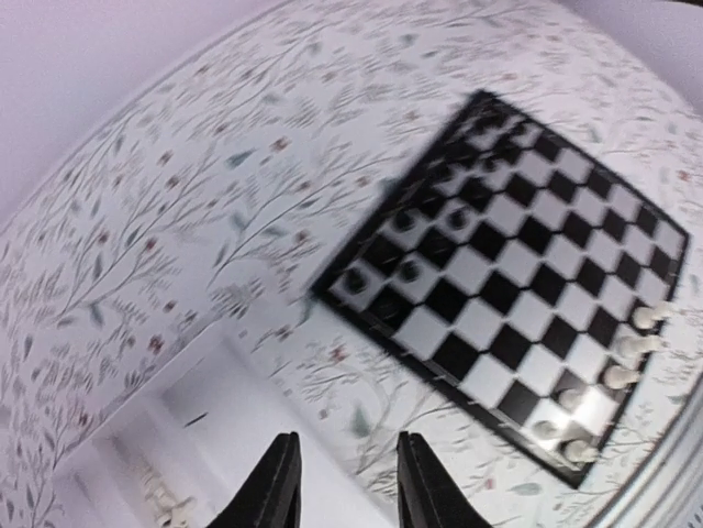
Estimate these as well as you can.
[INFO] hand lateral shift for the board seen at x=503, y=266 (centimeters; count left as positive): -12.6
[INFO] forward reach from the fingertips to the board seen at x=503, y=266 (centimeters): 19.8
